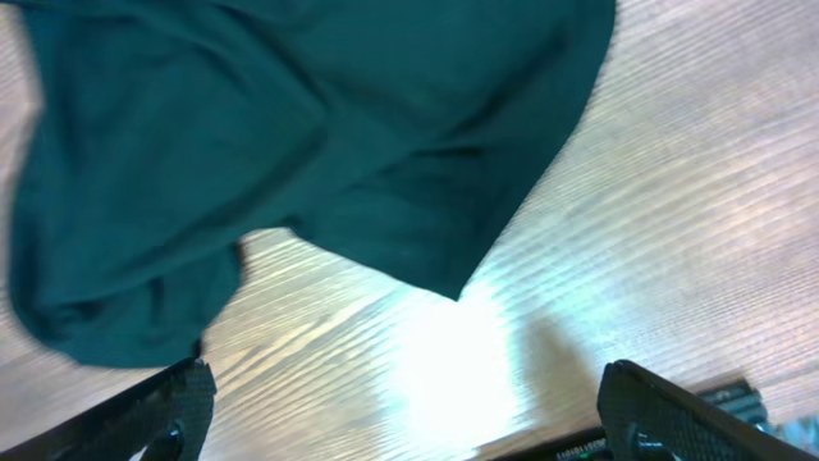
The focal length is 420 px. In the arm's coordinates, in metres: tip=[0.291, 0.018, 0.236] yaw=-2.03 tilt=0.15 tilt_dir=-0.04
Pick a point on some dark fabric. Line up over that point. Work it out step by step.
Dark fabric: at (360, 122)
Spot straight below the gripper: (426, 184)
Offset right in the image ≈ -0.049 m
Offset up in the image ≈ 0.048 m
Image right, in the arm's axes = (cos(yaw), sin(yaw)) = (cos(-2.03), sin(-2.03)) = (-0.443, -0.896)
Image up, in the arm's axes = (-sin(yaw), cos(yaw)) = (0.896, -0.443)
Move = offset right * image right + offset up * image up = -0.049 * (-0.443, -0.896) + 0.048 * (0.896, -0.443) = (0.065, 0.023) m
Target = tip + move = (0.291, 0.018) + (0.065, 0.023) = (0.356, 0.041) m
Length of the move = sqrt(0.065^2 + 0.023^2) = 0.069 m
Lined up to begin with (within 0.02 m)? 0.069 >= 0.02, so no
